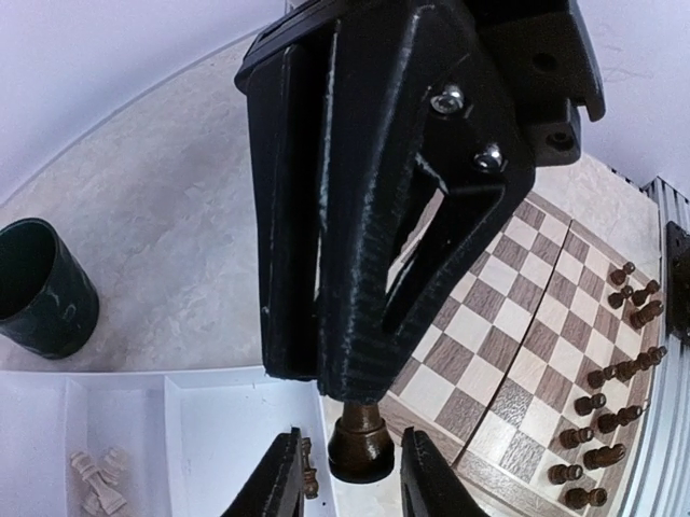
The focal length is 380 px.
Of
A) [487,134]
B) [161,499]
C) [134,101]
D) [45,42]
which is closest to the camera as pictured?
[487,134]

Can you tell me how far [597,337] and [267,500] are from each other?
326 mm

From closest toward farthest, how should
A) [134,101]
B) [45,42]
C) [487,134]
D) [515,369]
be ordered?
[487,134] < [515,369] < [45,42] < [134,101]

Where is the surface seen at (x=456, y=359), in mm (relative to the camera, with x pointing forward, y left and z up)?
(263, -80, -73)

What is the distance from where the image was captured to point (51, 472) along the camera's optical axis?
19.6 centimetres

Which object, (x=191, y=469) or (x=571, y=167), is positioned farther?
(x=571, y=167)

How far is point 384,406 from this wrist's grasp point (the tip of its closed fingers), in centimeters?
15.6

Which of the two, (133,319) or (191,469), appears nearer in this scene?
(191,469)

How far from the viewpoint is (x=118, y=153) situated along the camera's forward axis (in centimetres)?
37.8

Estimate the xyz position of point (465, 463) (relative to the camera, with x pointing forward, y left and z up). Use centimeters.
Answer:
(22.2, -8.0, -13.7)

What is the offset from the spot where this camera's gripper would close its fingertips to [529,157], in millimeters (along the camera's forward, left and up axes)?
(1, -50, 79)

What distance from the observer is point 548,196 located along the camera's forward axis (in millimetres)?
403

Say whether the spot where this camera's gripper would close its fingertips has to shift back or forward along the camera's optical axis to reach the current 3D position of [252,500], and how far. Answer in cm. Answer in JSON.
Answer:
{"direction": "back", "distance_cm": 3.2}

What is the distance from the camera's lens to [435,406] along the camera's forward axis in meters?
0.243

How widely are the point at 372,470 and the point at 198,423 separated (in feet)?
0.656

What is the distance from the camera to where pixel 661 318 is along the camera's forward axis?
0.332 m

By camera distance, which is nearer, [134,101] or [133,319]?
[133,319]

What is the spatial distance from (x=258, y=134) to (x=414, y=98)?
41mm

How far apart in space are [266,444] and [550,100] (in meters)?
0.253

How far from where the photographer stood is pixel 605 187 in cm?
44.1

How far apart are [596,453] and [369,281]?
0.896ft

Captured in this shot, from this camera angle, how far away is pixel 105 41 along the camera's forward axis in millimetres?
367

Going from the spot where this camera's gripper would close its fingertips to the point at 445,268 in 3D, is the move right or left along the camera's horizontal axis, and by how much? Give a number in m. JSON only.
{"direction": "right", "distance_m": 0.021}

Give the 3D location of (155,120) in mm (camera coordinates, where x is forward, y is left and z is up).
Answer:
(414, 238, 173)

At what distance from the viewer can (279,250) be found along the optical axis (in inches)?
3.15

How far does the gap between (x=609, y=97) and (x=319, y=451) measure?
618 mm

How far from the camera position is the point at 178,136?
0.400 m
